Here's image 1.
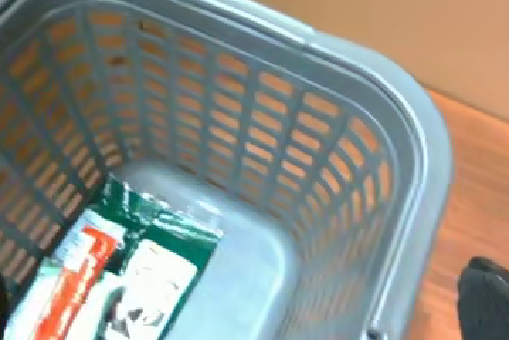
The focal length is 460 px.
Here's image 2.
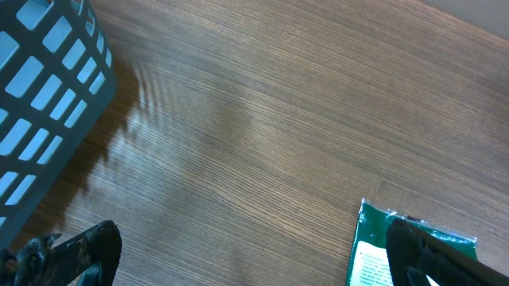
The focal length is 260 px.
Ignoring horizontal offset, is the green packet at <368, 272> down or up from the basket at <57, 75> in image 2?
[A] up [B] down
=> B
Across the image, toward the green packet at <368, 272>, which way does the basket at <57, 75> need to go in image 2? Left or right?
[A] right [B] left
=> A
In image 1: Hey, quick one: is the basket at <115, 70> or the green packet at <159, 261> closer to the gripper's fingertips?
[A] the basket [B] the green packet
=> A
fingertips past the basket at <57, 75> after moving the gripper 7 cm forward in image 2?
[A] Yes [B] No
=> B
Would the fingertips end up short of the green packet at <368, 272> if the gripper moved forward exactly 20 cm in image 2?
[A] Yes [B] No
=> B
